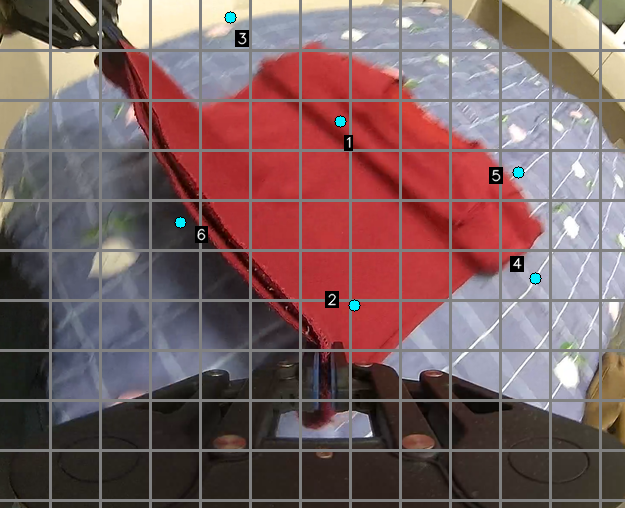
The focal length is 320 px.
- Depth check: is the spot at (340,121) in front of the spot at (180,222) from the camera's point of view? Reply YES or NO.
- NO
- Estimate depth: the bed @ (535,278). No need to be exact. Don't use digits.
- Three hundred seventy-two millimetres
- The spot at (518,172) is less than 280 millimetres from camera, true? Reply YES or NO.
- NO
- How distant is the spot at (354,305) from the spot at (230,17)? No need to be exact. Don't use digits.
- One thousand four hundred forty-six millimetres
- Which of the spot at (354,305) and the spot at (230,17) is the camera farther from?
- The spot at (230,17)
